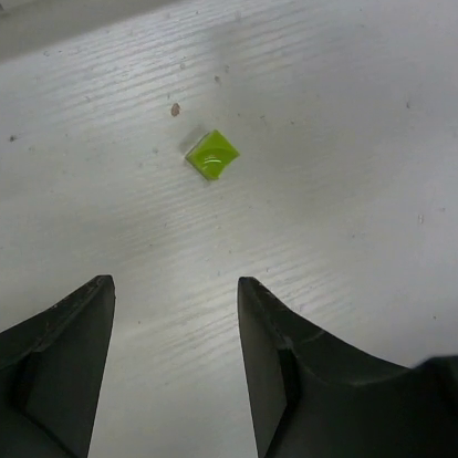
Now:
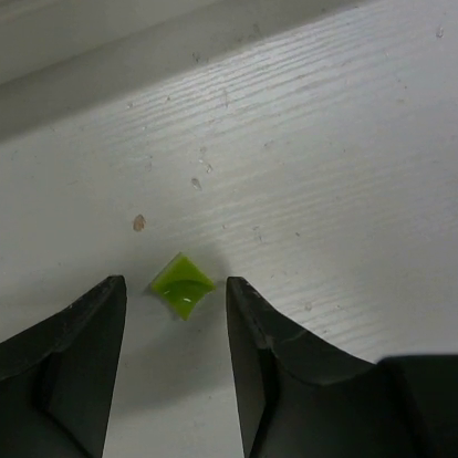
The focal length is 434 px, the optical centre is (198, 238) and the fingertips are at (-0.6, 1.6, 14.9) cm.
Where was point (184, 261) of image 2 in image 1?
[216, 135]
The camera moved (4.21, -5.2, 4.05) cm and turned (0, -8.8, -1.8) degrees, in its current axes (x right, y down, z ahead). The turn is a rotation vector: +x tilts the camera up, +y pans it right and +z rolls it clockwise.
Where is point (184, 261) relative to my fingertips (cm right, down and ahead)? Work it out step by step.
In image 1: (216, 135)
Lens distortion: small
Corrected for the turn = (216, 135) rotated by (0, 8.8, 1.8) degrees = (287, 135)
Parallax in y = 135 - 261 = -126 px
Pixels from centre = 135 - 238 = -103 px
Depth = (focal length × move down - pixels from centre × move ahead) / parallax = (434 × (-5.2) - (-103) × 4.05) / (-126) = (-2256.8 - (-417.15)) / (-126) = -1839.65 / (-126) = 14.6 cm
Right of the camera = (x - centre x) × depth / focal length = (184 - 198) × 14.6 / 434 = -0.5 cm
Down from the camera = (y - centre y) × depth / focal length = (261 - 238) × 14.6 / 434 = 0.8 cm
From the fingertips = (right, down, depth) - fingertips = (-0.5, 0.8, 14.6) - (-0.6, 1.6, 14.9) = (0.1, -0.8, -0.3) cm
Is that point where the fingertips would close? yes
